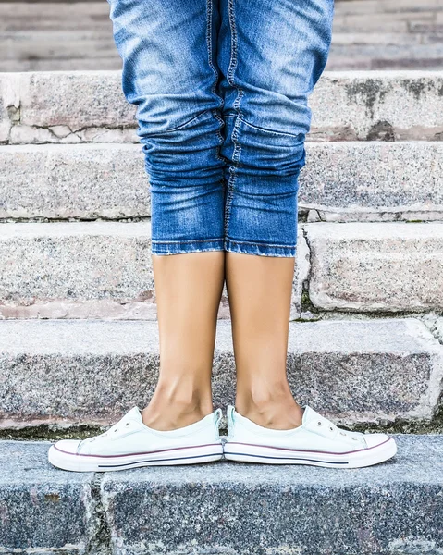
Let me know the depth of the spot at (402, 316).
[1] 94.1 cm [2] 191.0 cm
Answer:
2
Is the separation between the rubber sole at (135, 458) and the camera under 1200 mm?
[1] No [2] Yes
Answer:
1
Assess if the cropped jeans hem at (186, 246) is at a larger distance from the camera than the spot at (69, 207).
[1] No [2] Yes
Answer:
1
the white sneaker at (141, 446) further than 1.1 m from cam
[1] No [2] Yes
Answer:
2
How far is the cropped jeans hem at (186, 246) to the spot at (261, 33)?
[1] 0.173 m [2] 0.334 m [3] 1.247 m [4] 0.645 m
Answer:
2
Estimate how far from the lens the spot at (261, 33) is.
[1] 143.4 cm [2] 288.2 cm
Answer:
1
